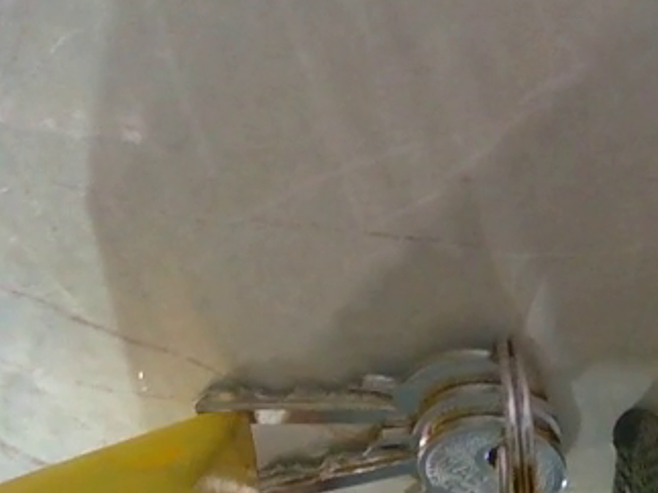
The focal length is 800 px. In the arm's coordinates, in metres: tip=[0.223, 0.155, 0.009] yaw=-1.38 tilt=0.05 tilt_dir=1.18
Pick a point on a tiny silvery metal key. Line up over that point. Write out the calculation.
Tiny silvery metal key: at (465, 424)
Where the gripper would land: (447, 455)
Gap right in the picture ≈ 0.002 m
Gap up in the picture ≈ 0.008 m
Picture right, in the arm's axes = (cos(yaw), sin(yaw)) = (cos(-1.38), sin(-1.38)) = (0.190, -0.982)
Picture up, in the arm's axes = (-sin(yaw), cos(yaw)) = (0.982, 0.190)
Move = gap right × picture right + gap up × picture up = 0.002 × (0.190, -0.982) + 0.008 × (0.982, 0.190) = (0.008, 0.000) m
Goal = tip + move = (0.223, 0.155) + (0.008, 0.000) = (0.231, 0.155) m
Length of the move = √(0.008² + 0.000²) = 0.008 m
Lined up already (within 0.02 m)? 0.008 < 0.02, so yes
